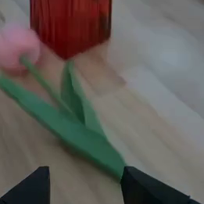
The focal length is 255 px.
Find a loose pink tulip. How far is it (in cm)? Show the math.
Location: (14, 48)
Endpoints: (3, 26), (26, 70)
Span in pixels = sqrt((26 - 3)^2 + (70 - 26)^2) = 50 px
True span ≈ 3.7 cm
Distance from the camera = focal length * true span / span in pixels = 255 * 3.7 / 50 = 18.9 cm
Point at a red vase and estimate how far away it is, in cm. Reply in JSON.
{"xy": [71, 14], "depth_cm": 17.8}
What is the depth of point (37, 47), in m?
0.188
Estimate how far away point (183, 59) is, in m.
0.203
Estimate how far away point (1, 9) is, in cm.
25.0
